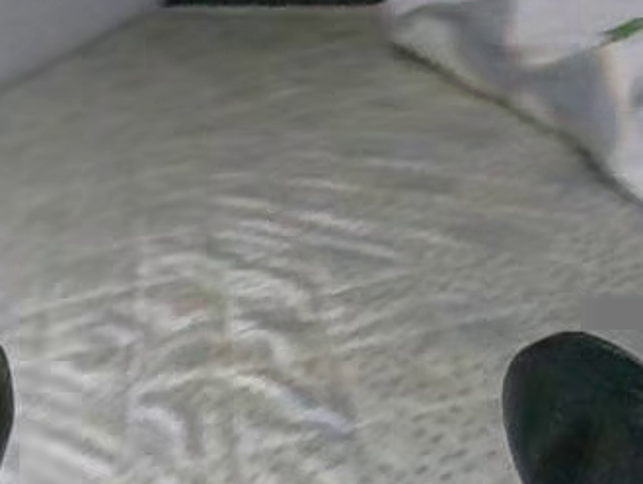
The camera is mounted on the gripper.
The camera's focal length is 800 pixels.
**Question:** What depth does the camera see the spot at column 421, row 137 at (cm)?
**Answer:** 102.8 centimeters

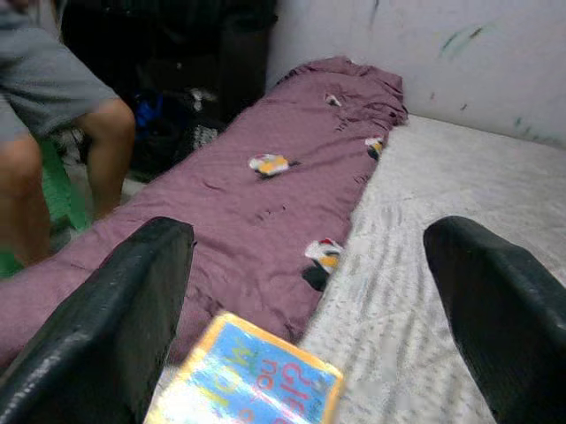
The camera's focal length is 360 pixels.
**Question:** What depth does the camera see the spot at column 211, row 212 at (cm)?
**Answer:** 69.8 centimeters

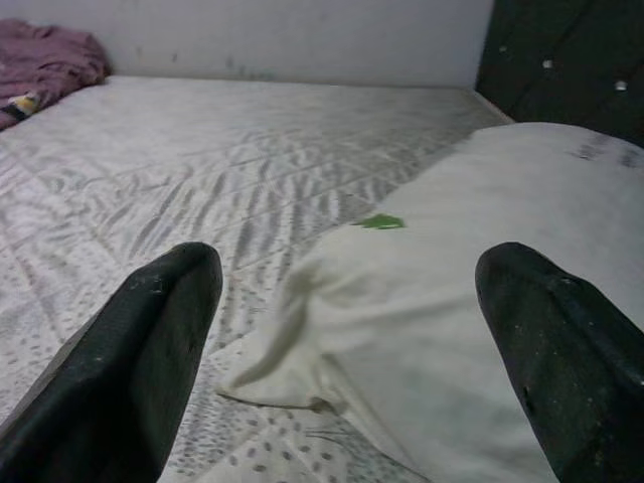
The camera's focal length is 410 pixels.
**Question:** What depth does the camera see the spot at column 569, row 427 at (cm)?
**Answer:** 6.9 centimeters

